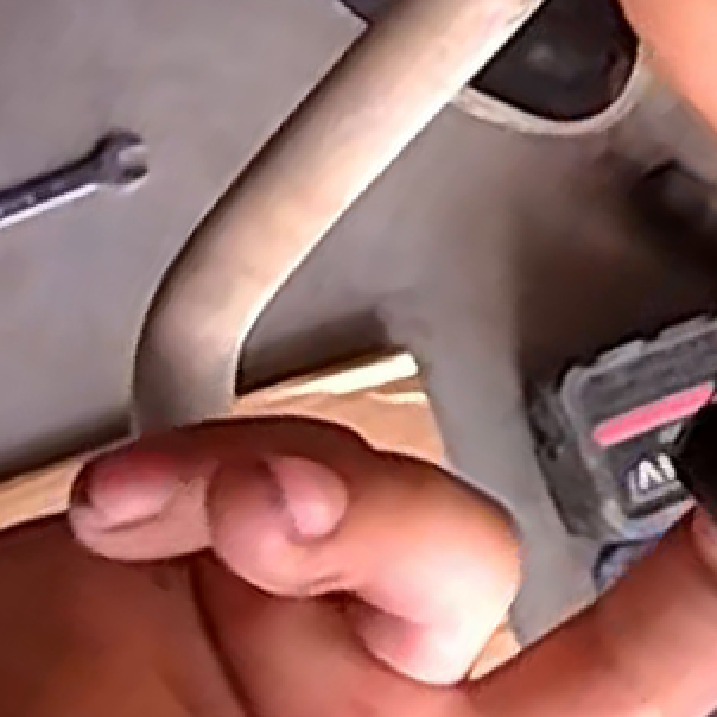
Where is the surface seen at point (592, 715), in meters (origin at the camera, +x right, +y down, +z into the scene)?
(0.033, 0.049, 0.247)

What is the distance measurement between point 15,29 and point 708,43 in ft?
1.885

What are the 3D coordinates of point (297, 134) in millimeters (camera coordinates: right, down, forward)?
(-18, -67, 507)

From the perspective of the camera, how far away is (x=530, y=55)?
0.689 meters

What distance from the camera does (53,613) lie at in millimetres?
258

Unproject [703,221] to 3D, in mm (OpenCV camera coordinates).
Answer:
(142, -57, 709)

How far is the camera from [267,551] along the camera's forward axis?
206 mm

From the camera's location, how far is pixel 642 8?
192 mm

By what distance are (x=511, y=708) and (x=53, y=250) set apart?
497 mm

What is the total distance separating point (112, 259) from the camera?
0.713 meters

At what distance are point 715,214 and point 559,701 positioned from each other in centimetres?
48.8

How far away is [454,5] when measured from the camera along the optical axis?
472mm

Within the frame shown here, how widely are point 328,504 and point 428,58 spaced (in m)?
0.293

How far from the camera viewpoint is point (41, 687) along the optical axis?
0.250 meters

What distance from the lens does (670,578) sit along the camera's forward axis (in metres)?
0.242

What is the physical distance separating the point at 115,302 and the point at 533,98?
0.635 ft

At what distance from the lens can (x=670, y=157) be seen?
717 mm
